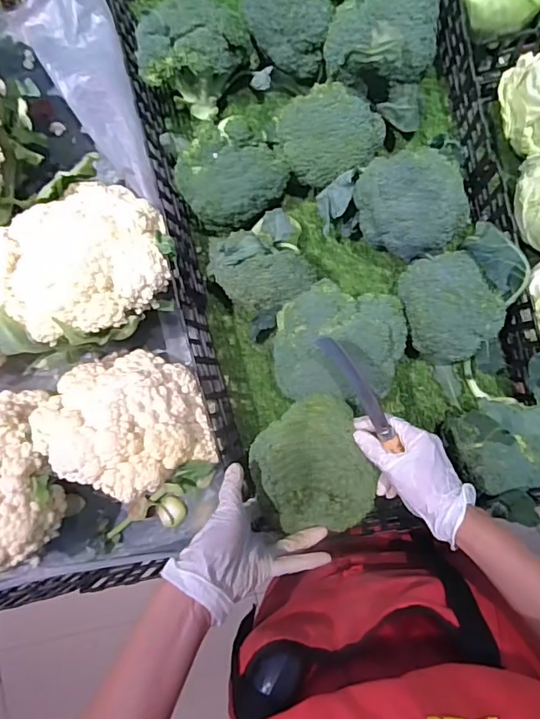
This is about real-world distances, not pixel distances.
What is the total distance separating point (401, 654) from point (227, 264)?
421 mm

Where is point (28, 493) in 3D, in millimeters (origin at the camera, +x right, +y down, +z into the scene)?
(-265, 150, 581)

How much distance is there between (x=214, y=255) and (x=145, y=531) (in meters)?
0.381

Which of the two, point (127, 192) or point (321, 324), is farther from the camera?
point (127, 192)

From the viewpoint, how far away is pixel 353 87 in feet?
1.860

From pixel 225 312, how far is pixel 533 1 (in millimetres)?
506

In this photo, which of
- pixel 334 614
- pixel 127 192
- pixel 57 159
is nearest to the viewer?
pixel 334 614

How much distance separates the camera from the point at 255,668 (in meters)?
0.394

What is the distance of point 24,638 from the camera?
5.211ft

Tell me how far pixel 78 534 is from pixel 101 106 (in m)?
0.554

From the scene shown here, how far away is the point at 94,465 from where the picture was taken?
0.546 m

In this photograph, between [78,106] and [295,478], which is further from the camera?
[78,106]

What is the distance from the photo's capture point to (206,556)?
428 mm

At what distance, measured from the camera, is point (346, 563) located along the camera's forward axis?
0.580 meters

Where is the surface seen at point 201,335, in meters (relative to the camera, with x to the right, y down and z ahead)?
(-0.080, -0.027, 0.627)

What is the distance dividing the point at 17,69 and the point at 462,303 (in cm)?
64.0

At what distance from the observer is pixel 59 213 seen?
1.963 ft

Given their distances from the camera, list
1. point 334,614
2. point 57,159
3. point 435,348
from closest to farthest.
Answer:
point 334,614, point 435,348, point 57,159

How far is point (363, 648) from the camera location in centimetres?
39.3

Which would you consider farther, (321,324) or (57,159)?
(57,159)

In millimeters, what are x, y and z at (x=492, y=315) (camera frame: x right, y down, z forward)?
(240, -46, 534)

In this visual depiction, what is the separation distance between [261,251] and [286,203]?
0.444 feet

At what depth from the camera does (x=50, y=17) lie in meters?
0.645
